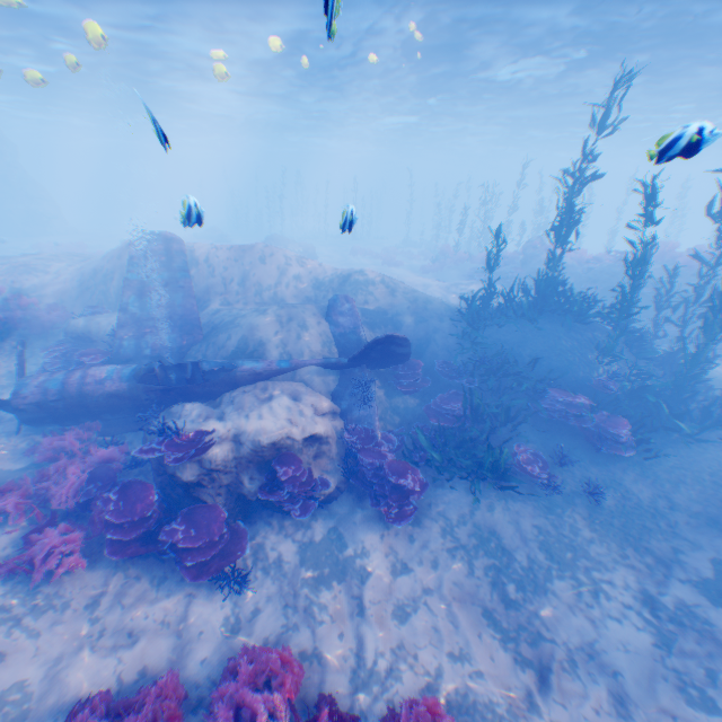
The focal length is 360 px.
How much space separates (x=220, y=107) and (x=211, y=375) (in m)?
36.0

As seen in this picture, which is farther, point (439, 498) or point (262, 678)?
point (439, 498)

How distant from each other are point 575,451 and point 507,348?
12.2ft

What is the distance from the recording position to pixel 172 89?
2942 cm

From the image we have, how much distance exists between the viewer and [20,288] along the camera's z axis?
15.5 meters

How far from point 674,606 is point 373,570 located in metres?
5.46

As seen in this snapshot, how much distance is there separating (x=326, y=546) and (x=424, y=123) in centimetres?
4213

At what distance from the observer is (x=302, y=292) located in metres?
14.9

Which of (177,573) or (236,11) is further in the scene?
(236,11)

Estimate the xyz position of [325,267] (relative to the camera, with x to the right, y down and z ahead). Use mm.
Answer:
(-1538, -4028, 15625)

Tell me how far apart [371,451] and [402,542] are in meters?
2.11

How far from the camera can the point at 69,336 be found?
42.2ft

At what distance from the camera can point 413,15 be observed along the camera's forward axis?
15.6 metres

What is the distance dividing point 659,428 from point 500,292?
6159mm

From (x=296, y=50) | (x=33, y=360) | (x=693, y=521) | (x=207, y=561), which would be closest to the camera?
(x=207, y=561)

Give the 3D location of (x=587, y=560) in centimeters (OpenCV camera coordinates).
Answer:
(464, 409, 741)

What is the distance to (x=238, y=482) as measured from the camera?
313 inches

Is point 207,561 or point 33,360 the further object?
point 33,360

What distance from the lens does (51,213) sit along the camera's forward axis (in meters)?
38.0

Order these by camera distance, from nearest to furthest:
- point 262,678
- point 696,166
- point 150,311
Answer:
point 262,678 → point 150,311 → point 696,166

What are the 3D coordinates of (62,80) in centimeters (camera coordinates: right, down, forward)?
(-2344, -2202, 2836)

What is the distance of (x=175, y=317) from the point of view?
12047mm

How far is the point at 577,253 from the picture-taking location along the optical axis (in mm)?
24141
